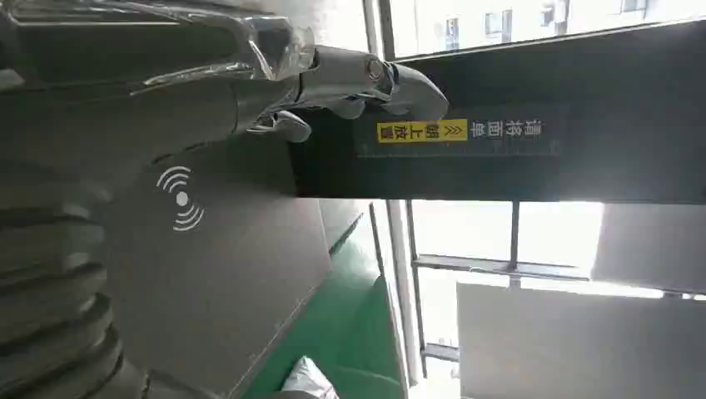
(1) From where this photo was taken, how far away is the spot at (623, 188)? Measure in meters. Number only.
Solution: 0.321
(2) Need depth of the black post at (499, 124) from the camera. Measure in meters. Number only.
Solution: 0.346
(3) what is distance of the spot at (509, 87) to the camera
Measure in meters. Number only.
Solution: 0.329
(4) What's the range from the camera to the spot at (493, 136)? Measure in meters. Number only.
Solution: 0.353
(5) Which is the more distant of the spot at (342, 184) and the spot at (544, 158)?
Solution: spot at (342, 184)
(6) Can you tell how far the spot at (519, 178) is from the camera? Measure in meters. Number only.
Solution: 0.358
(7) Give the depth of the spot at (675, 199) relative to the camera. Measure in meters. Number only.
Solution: 0.307
